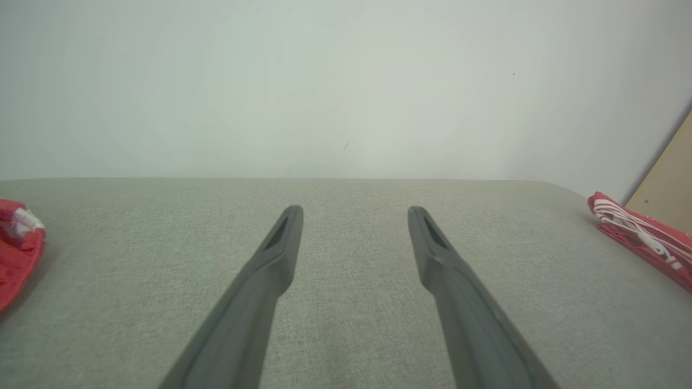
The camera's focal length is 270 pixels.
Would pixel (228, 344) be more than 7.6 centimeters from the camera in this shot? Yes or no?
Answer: no
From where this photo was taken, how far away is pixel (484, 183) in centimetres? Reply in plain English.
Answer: From where the picture was taken, pixel (484, 183) is about 49.3 centimeters away.
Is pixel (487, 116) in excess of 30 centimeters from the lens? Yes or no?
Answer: yes
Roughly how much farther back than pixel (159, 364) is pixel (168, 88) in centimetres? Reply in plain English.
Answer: The depth of pixel (168, 88) exceeds that of pixel (159, 364) by 27.5 centimeters.
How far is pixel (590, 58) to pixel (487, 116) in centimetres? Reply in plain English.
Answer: The distance of pixel (590, 58) from pixel (487, 116) is about 32.2 centimeters.
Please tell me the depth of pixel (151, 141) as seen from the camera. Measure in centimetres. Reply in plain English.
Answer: In camera coordinates, pixel (151, 141) has a depth of 44.4 centimeters.
